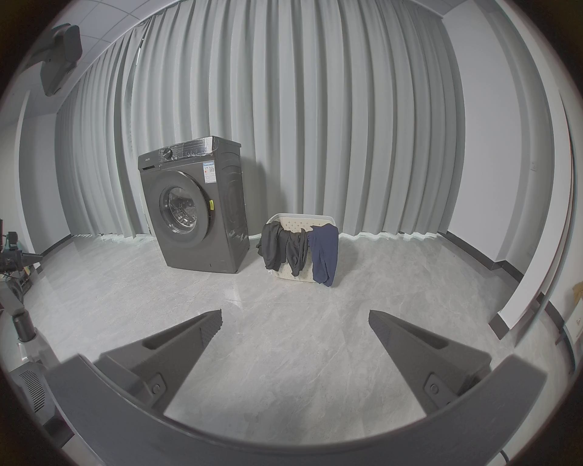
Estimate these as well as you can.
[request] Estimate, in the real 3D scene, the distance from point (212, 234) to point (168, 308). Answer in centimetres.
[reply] approx. 50.8 cm
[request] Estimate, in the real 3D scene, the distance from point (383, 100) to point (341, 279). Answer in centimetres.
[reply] approx. 148.1 cm
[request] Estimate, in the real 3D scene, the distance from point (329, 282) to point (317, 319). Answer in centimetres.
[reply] approx. 20.1 cm
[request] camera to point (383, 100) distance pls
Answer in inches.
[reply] approx. 38.0 in
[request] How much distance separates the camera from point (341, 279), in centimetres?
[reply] approx. 94.5 cm
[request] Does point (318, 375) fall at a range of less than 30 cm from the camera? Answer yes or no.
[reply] no
